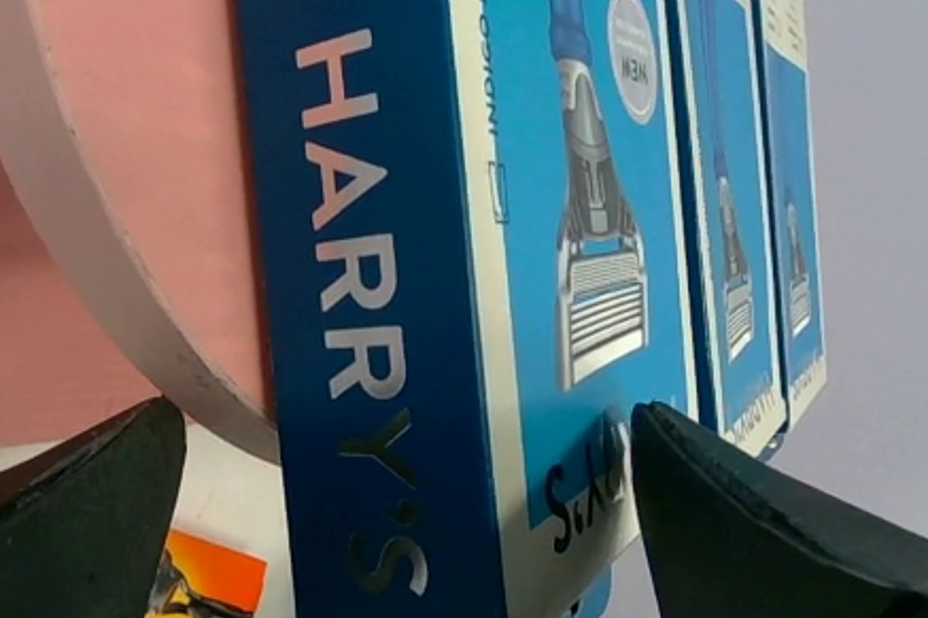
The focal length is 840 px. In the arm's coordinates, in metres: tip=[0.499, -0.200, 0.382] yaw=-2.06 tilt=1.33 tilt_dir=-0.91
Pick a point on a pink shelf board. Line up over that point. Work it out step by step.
Pink shelf board: at (81, 160)
Spot straight below the gripper: (409, 413)
Error right in the picture ≈ -0.068 m
Error up in the picture ≈ 0.025 m
Picture right, in the arm's axes = (cos(yaw), sin(yaw)) = (cos(-2.06), sin(-2.06)) = (-0.470, -0.883)
Picture up, in the arm's axes = (-sin(yaw), cos(yaw)) = (0.883, -0.470)
Move = error right · picture right + error up · picture up = -0.068 · (-0.470, -0.883) + 0.025 · (0.883, -0.470) = (0.054, 0.048) m
Goal = tip + move = (0.499, -0.200) + (0.054, 0.048) = (0.553, -0.152) m
Distance to move = √(0.054² + 0.048²) = 0.072 m
Lined up to begin with (within 0.02 m)? 0.072 ≥ 0.02, so no
